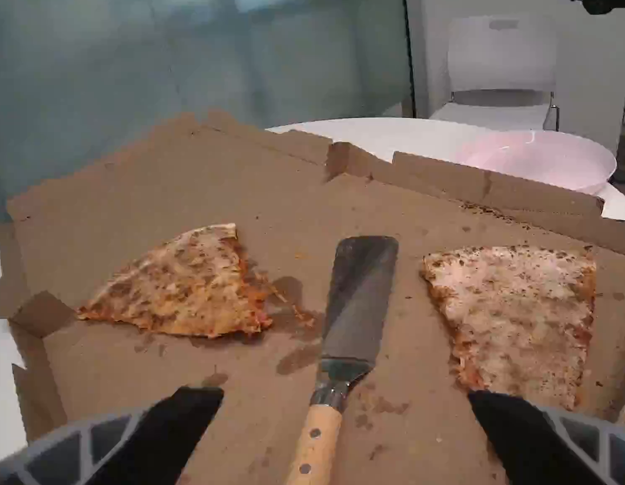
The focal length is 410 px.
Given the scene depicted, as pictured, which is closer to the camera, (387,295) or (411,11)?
(387,295)

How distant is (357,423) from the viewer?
0.220 m

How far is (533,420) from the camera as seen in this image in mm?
77

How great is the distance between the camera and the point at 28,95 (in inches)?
28.82

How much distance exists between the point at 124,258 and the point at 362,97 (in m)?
1.428

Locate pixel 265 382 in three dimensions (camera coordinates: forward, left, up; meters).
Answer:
(0.260, 0.032, -0.090)

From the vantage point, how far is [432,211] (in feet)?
1.337

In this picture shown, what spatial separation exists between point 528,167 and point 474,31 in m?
1.541

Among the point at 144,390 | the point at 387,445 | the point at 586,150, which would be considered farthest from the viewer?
the point at 586,150

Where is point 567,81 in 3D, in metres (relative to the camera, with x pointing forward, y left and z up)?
(1.641, -1.088, 0.715)

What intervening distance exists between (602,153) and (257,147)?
0.503m

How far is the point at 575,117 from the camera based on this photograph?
5.559 ft

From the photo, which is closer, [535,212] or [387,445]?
[387,445]

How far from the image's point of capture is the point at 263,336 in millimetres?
299

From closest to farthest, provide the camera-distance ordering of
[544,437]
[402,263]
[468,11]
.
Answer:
1. [544,437]
2. [402,263]
3. [468,11]

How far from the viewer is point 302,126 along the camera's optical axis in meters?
0.799

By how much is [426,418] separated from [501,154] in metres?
0.400

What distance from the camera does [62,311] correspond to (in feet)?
1.193

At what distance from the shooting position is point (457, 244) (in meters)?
0.348

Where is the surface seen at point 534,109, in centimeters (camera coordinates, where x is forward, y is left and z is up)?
(161.8, -91.1, 56.7)

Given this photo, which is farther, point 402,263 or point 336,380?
point 402,263

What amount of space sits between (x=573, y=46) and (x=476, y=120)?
0.545m

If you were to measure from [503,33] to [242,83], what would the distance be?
118.1 cm
